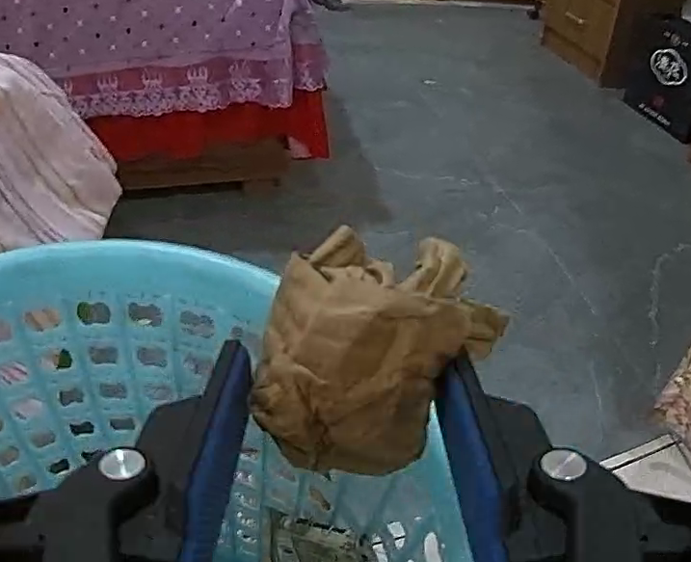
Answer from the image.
the spot at (327, 482) z-depth	9.6 in.
the spot at (65, 304) to the spot at (327, 482) straight line	5.3 in.
point-to-point distance the spot at (275, 72)–the spot at (183, 227)	13.2 in.
the spot at (497, 71) distance from lens	66.9 in.
proximity winner the spot at (183, 227) vs the spot at (65, 304)	The spot at (65, 304).
